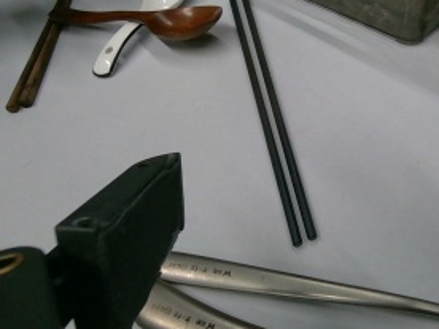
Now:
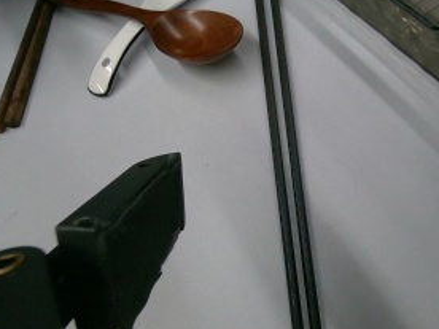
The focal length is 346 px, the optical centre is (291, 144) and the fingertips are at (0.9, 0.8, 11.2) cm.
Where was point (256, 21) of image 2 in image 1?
[232, 16]
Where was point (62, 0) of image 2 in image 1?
[69, 20]
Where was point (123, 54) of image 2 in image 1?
[122, 44]
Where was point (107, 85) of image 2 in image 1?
[109, 68]
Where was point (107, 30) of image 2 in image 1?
[107, 36]
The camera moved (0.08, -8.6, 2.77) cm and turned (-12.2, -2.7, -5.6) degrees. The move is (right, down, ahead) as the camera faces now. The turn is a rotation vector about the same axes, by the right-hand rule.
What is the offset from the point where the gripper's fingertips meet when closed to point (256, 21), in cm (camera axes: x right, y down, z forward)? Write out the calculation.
In image 1: (232, 16)
Lens distortion: small
With the camera's turn undone = (232, 16) rotated by (12.2, 2.7, 5.6) degrees = (261, -80)
Disparity in y = -80 - 21 = -101 px
Pixels from centre = -80 - 144 = -224 px
Depth = (focal length * move down - pixels from centre * move ahead) / disparity = (346 * (-8.6) - (-224) * 2.77) / (-101) = (-2975.6 - (-620.48)) / (-101) = -2355.12 / (-101) = 23.3 cm
Right of the camera = (x - centre x) * depth / focal length = (256 - 291) * 23.3 / 346 = -2.4 cm
Down from the camera = (y - centre y) * depth / focal length = (21 - 144) * 23.3 / 346 = -8.3 cm
From the fingertips = (right, down, depth) - fingertips = (-2.4, -8.3, 23.3) - (0.9, 0.8, 11.2) = (-3.3, -9.1, 12.1) cm
Between the fingers? no
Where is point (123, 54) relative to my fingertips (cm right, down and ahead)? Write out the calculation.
In image 1: (122, 44)
Lens distortion: small
With the camera's turn undone = (122, 44) rotated by (12.2, 2.7, 5.6) degrees = (142, -56)
Disparity in y = -56 - 54 = -110 px
Pixels from centre = -56 - 144 = -200 px
Depth = (focal length * move down - pixels from centre * move ahead) / disparity = (346 * (-8.6) - (-200) * 2.77) / (-110) = (-2975.6 - (-554)) / (-110) = -2421.6 / (-110) = 22.0 cm
Right of the camera = (x - centre x) * depth / focal length = (123 - 291) * 22.0 / 346 = -10.7 cm
Down from the camera = (y - centre y) * depth / focal length = (54 - 144) * 22.0 / 346 = -5.7 cm
From the fingertips = (right, down, depth) - fingertips = (-10.7, -5.7, 22.0) - (0.9, 0.8, 11.2) = (-11.6, -6.5, 10.8) cm
Between the fingers? no
